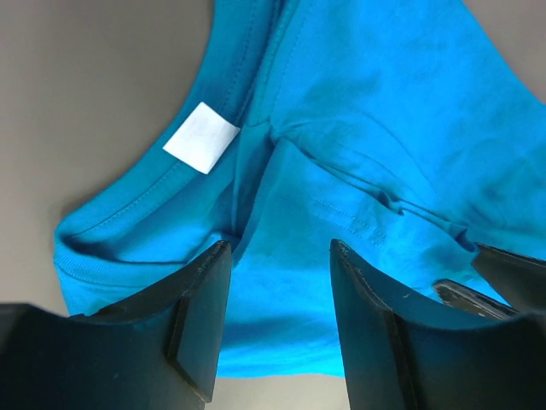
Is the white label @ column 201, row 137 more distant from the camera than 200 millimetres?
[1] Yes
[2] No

[2] No

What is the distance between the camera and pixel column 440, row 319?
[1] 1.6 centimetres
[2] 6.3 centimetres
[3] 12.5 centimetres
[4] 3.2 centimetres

[2] 6.3 centimetres

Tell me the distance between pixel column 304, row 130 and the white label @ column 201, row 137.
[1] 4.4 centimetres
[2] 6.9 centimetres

[1] 4.4 centimetres

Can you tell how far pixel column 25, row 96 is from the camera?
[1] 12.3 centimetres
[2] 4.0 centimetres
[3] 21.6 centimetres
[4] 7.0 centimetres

[1] 12.3 centimetres

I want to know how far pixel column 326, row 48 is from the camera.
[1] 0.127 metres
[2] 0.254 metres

[1] 0.127 metres

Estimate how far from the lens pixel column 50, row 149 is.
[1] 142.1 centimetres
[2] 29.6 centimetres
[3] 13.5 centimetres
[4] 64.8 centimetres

[3] 13.5 centimetres

